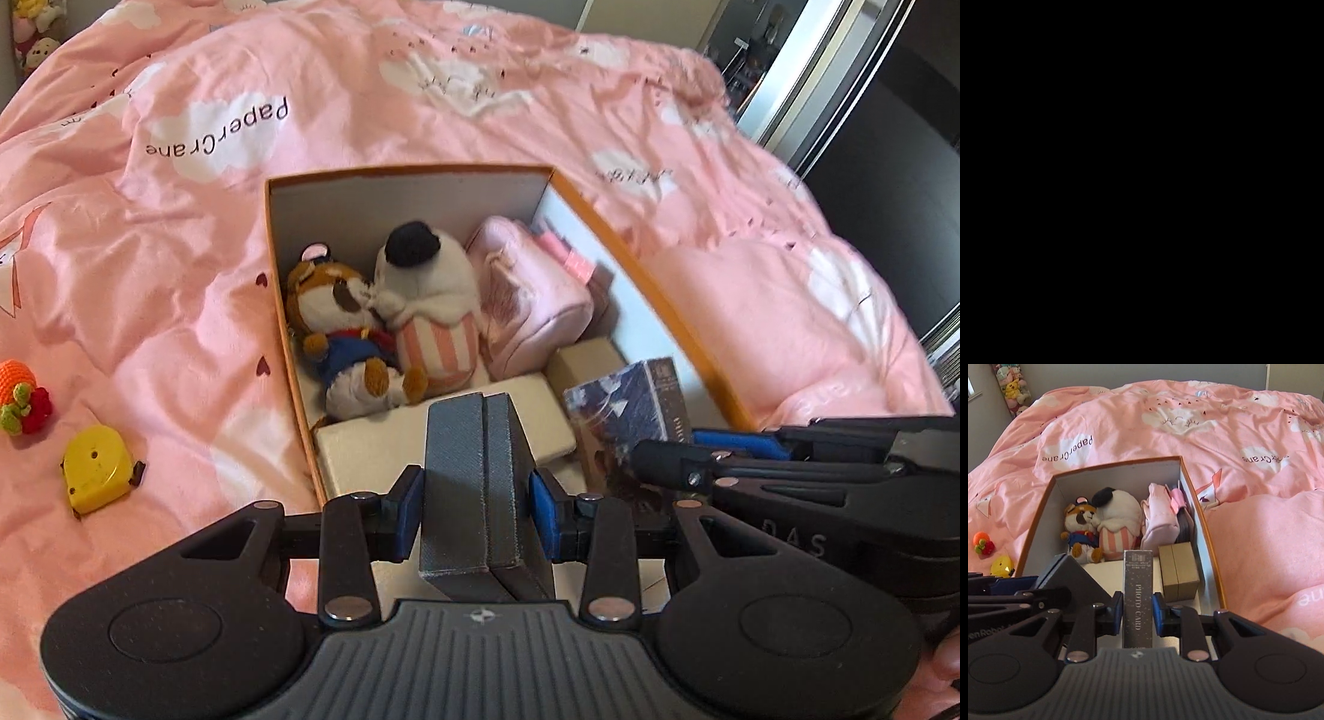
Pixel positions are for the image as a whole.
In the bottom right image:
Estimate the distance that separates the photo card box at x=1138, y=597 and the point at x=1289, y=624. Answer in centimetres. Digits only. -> 15.7
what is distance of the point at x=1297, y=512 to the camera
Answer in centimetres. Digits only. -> 22.1
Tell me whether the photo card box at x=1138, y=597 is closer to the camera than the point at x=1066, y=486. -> yes
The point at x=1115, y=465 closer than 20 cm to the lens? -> no
